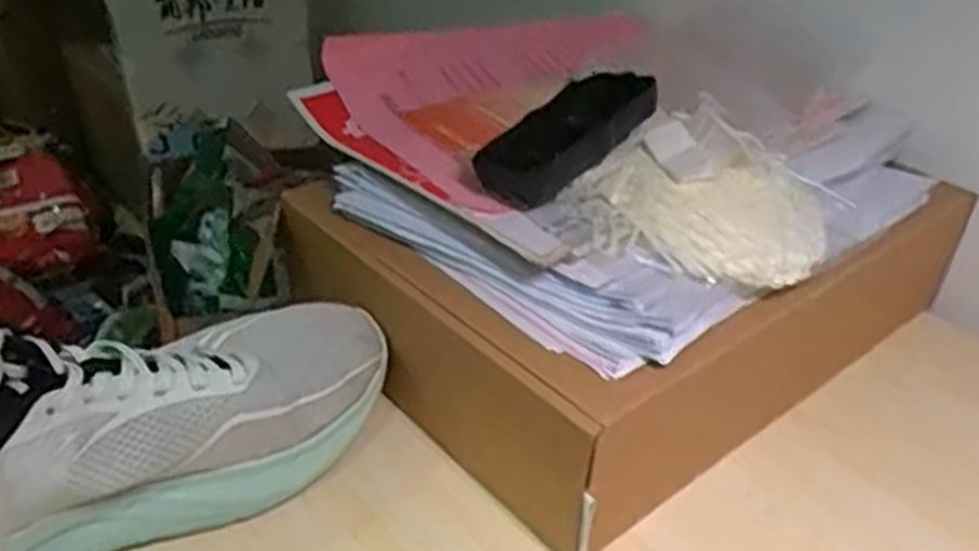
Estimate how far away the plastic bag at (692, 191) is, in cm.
44.4
